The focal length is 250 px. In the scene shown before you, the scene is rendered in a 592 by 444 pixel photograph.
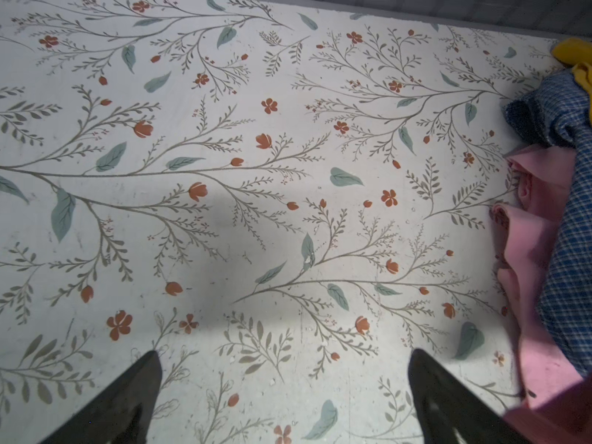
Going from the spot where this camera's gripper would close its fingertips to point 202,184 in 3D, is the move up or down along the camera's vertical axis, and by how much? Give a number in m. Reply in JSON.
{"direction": "up", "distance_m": 0.080}

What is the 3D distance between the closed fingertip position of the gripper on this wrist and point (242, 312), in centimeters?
9.5

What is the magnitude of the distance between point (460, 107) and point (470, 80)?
4.8 centimetres

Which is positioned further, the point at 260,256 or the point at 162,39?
the point at 162,39

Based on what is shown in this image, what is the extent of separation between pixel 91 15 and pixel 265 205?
0.840 ft

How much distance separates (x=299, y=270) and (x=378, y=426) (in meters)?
0.11

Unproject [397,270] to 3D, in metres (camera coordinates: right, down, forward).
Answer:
(0.085, 0.038, 0.215)

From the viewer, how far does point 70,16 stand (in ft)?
0.77

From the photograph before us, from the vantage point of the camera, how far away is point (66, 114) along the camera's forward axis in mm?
203

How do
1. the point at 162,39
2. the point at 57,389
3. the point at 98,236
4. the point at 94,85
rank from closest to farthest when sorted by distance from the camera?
the point at 57,389
the point at 98,236
the point at 94,85
the point at 162,39

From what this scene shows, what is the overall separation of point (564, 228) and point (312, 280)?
0.649ft

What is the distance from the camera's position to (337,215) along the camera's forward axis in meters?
0.22

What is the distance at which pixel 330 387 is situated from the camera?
17.7 cm

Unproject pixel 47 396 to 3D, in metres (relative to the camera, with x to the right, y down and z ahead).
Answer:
(-0.153, 0.100, 0.145)

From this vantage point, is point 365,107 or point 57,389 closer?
point 57,389

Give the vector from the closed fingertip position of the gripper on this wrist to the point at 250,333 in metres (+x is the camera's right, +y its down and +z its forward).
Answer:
(-0.028, 0.024, 0.084)

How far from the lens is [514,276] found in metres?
0.22

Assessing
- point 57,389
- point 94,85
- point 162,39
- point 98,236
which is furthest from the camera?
point 162,39

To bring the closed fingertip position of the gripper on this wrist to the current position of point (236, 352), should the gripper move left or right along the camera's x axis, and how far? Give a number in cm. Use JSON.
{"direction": "left", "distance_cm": 3.7}

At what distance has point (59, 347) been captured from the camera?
0.15m

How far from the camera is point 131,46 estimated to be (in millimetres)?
237

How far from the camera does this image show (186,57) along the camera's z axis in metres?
0.24

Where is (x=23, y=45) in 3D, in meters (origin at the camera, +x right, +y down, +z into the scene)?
(-0.249, -0.151, 0.215)

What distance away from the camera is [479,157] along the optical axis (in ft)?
0.90

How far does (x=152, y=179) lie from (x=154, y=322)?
105 mm

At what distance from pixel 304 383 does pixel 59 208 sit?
21.8cm
